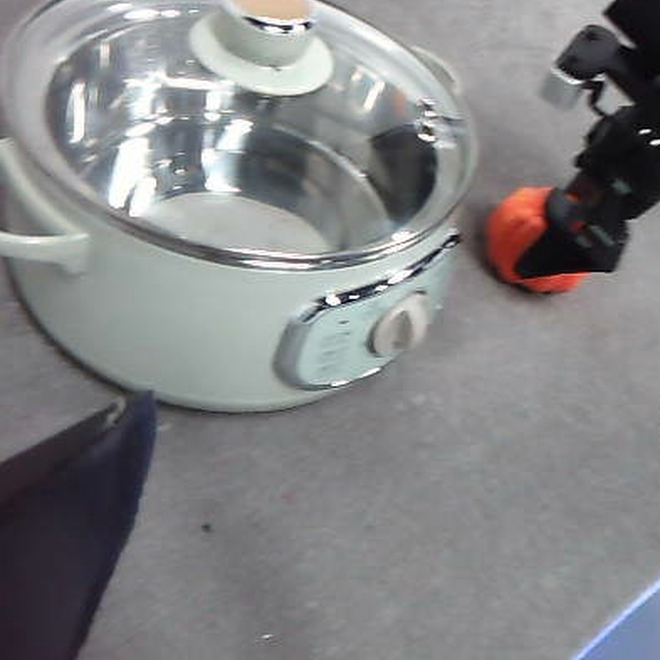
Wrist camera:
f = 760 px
Q: how much do we shift the wrist sideways to center the fingers on the pot near <170, 326>
Use mm. Number only. Positive means left.
A: 116
Q: In the direction the fingers point, how far is the pot near <170, 326> ahead of the jaws? Use mm. Number only.
A: 212
